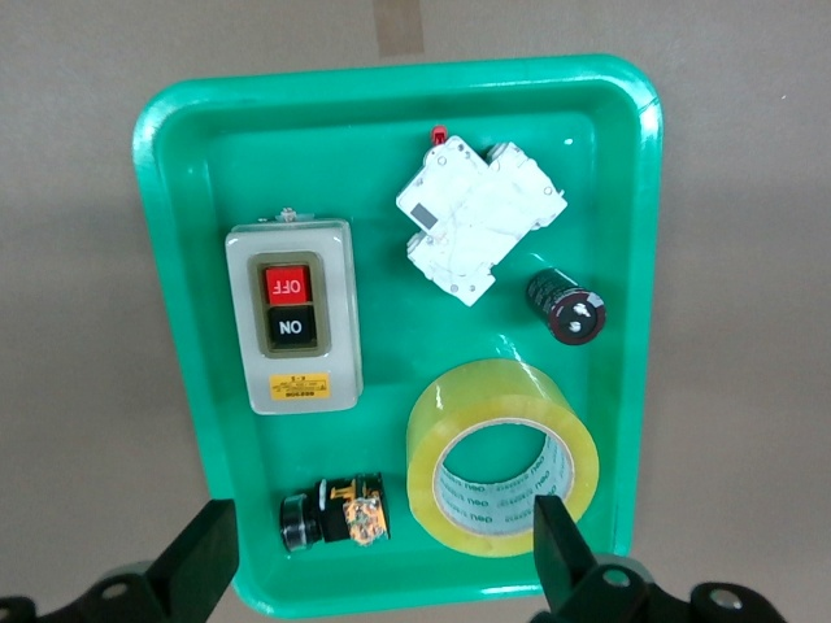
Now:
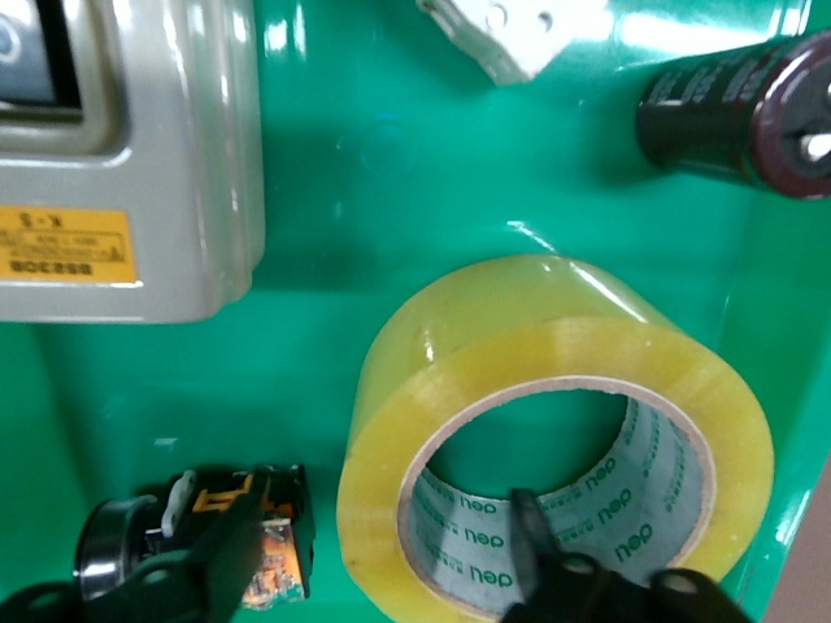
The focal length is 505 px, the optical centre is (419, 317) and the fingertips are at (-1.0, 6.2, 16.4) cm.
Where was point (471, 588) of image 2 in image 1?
[472, 523]
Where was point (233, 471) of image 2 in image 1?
[344, 478]
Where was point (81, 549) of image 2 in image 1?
[282, 519]
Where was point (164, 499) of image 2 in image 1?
[315, 493]
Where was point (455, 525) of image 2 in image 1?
[462, 496]
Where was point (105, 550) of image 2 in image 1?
[293, 520]
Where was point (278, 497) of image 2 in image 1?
[371, 488]
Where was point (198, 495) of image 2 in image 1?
[331, 490]
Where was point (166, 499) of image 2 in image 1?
[317, 493]
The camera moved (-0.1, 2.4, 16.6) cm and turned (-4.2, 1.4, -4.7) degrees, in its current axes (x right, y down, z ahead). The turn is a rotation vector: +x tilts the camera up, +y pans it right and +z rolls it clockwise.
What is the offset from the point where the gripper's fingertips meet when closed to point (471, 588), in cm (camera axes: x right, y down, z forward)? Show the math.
Same point in image 1: (472, 523)
Lens distortion: small
Corrected for the turn = (472, 523) rotated by (4.2, -1.4, 4.7) degrees = (443, 484)
Shift in y = 484 - 588 = -104 px
Pixels from centre = 484 - 317 = 167 px
Depth = (focal length * move down - pixels from centre * move ahead) / shift = (505 * 2.4 - 167 * 16.6) / (-104) = (1212 - 2772.2) / (-104) = -1560.2 / (-104) = 15.0 cm
Right of the camera = (x - centre x) * depth / focal length = (471 - 419) * 15.0 / 505 = 1.5 cm
Down from the camera = (y - centre y) * depth / focal length = (588 - 317) * 15.0 / 505 = 8.0 cm
From the fingertips = (right, down, depth) - fingertips = (1.5, 8.0, 15.0) - (-1.0, 6.2, 16.4) = (2.5, 1.8, -1.4) cm
Between the fingers? no
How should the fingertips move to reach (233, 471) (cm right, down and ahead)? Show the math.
Same point in image 1: (344, 478)
Lens distortion: small
Corrected for the turn = (344, 478) rotated by (4.2, -1.4, 4.7) degrees = (322, 432)
Shift in x = 322 - 233 = 89 px
Pixels from centre = 322 - 419 = -97 px
Depth = (focal length * move right - pixels from centre * move ahead) / shift = (505 * (-0.1) - (-97) * 16.6) / 89 = (-50.5 - (-1610.2)) / 89 = 1559.7 / 89 = 17.5 cm
Right of the camera = (x - centre x) * depth / focal length = (233 - 419) * 17.5 / 505 = -6.4 cm
Down from the camera = (y - centre y) * depth / focal length = (471 - 317) * 17.5 / 505 = 5.3 cm
From the fingertips = (right, down, depth) - fingertips = (-6.4, 5.3, 17.5) - (-1.0, 6.2, 16.4) = (-5.4, -0.9, 1.1) cm
Between the fingers? no
